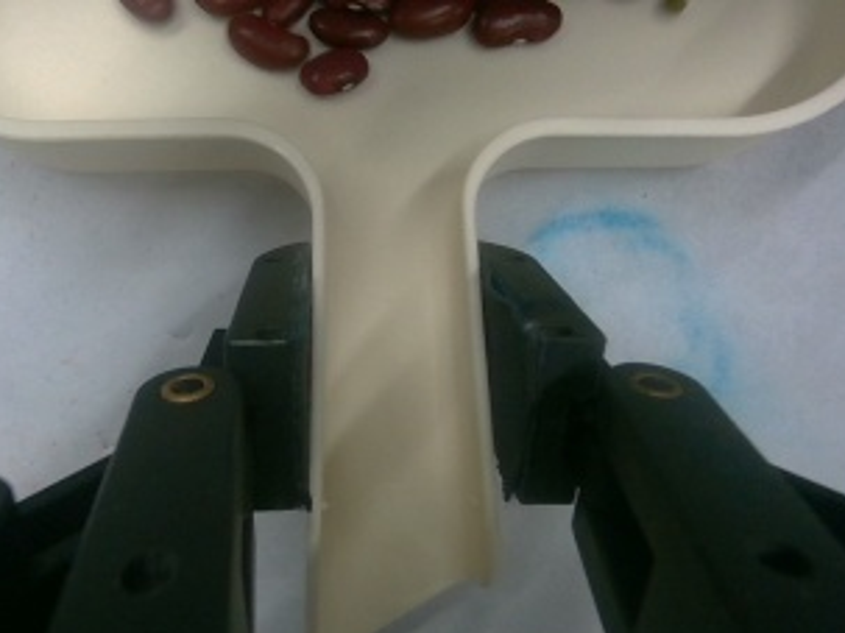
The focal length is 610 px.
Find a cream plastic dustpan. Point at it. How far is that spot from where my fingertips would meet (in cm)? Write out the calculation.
Where the fingertips would meet: pixel (383, 308), depth ≈ 10.8 cm
Cream plastic dustpan: pixel (653, 90), depth ≈ 11.4 cm
Forward = object depth − fingertip depth = 11.4 − 10.8 = 0.6 cm
Right of the fingertips ≈ 5.2 cm
Down from the fingertips ≈ -4.2 cm
Total distance = √(forward² + right² + down²) = √(0.6² + 5.2² + (-4.2)²) = 6.7 cm
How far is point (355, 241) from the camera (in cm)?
10.8
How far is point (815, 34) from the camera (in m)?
0.109
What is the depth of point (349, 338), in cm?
10.4
